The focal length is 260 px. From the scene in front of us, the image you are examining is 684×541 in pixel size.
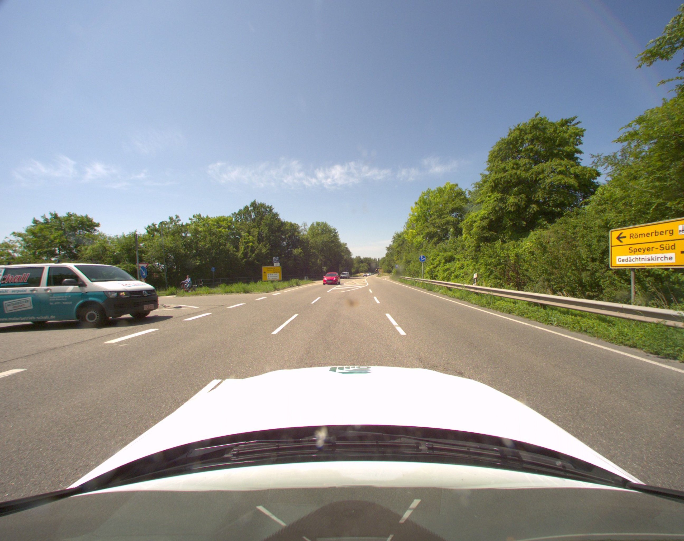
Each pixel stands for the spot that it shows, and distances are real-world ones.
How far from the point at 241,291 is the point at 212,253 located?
81.1 feet

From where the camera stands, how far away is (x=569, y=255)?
9001mm

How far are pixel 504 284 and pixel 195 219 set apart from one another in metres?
43.0

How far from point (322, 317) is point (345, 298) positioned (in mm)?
6081

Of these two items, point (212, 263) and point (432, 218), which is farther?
point (212, 263)

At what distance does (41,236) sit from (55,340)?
35794mm

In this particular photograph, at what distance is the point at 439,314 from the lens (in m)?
8.61

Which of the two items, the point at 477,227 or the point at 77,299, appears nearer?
the point at 77,299

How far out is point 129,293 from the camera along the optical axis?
7.81m

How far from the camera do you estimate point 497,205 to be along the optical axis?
1524 centimetres

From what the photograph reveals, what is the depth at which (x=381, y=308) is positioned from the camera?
32.9 ft

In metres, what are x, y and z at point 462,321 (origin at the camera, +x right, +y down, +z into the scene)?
(3.35, 1.49, 7.40)

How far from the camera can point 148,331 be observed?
6.65m

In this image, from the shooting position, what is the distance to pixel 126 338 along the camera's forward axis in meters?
6.00

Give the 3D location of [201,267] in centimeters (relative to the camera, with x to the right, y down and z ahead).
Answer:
(-1977, -13, 3484)

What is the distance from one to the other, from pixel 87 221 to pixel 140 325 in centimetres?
3738

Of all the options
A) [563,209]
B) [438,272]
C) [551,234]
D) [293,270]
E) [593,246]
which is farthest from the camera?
[293,270]

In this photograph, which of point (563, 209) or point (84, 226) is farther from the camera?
point (84, 226)

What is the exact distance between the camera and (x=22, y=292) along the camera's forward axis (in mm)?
7315

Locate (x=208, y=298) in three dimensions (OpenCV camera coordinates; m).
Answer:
(-9.11, 1.89, 16.92)

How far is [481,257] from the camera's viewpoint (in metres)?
17.5

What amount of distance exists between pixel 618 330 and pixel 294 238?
182 feet

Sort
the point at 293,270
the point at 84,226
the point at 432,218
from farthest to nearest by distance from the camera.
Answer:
the point at 293,270 → the point at 84,226 → the point at 432,218
